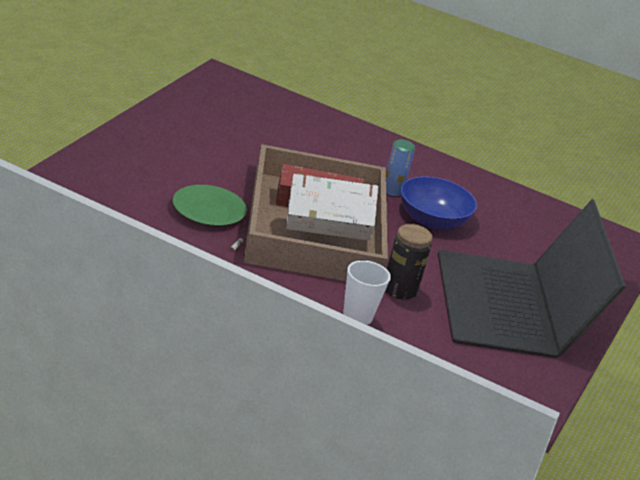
What size is the box located at 332,207 along its longest edge, in meters?
approximately 0.2m
Is the box located at 332,207's width bigger than 0.06m? True or false?
true
Does the jar surpass 0.1m in width? True or false?
false
Find the distance between the can and the camera. Report lengths in meters.
approximately 3.3m
